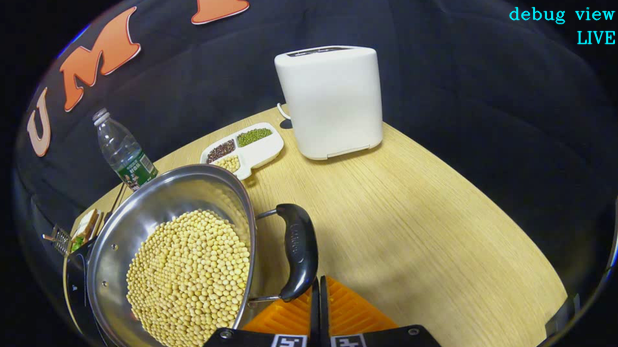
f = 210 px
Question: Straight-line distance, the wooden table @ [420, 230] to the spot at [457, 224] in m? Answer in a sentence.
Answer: The distance from the wooden table @ [420, 230] to the spot at [457, 224] is 0.039 m.

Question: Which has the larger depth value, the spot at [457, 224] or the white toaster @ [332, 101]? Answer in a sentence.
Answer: Between the spot at [457, 224] and the white toaster @ [332, 101], the object deeper in the scene is the white toaster @ [332, 101].

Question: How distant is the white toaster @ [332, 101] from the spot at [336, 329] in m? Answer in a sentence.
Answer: A string stretched from the spot at [336, 329] to the white toaster @ [332, 101] would measure 0.224 m.

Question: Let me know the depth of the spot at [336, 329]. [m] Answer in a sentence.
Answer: Relative to the camera, the spot at [336, 329] sits at a depth of 0.069 m.

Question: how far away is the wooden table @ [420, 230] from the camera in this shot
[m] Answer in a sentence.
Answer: The camera is separated from the wooden table @ [420, 230] by 0.159 m.

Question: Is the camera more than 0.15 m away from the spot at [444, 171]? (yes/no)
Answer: Yes

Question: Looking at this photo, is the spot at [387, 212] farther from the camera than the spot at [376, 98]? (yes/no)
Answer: No

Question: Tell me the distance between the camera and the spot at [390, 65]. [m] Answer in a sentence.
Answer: Looking through the camera, the spot at [390, 65] is about 0.521 m away.

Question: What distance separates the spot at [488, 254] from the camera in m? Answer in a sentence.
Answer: In this image, the depth of the spot at [488, 254] is roughly 0.114 m.

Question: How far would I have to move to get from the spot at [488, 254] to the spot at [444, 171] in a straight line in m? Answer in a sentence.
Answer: The spot at [488, 254] and the spot at [444, 171] are 0.123 m apart.

